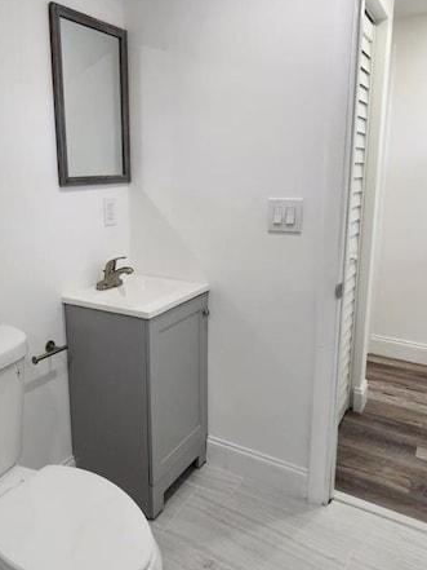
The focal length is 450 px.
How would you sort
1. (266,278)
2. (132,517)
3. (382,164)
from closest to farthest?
(132,517) < (266,278) < (382,164)

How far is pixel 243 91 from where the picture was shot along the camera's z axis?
67.2 inches

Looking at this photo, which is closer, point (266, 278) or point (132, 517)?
point (132, 517)

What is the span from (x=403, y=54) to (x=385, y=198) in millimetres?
900

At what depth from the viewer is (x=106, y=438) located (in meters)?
1.73

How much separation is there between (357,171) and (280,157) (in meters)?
0.49

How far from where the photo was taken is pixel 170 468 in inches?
70.0

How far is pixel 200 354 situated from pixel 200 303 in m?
0.23

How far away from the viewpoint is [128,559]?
100 cm

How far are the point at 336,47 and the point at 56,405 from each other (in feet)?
5.39

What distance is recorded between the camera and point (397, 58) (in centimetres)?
309

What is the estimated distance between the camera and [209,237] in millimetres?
1873

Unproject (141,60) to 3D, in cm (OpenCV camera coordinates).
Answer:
(-32, -96, 186)

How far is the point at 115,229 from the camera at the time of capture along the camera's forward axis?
1949 millimetres

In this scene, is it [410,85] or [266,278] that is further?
[410,85]

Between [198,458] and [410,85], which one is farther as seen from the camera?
[410,85]

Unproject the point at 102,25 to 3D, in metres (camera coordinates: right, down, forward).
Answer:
(-0.45, -1.04, 1.72)

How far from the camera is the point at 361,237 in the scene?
2.41 meters

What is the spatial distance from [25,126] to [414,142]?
2.58 metres

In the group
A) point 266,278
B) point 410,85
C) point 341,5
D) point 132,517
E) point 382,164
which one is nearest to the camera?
point 132,517

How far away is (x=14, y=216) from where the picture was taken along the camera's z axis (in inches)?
57.1

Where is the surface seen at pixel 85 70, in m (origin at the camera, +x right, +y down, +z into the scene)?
(-0.51, -0.85, 1.69)

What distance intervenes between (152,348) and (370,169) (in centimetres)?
144
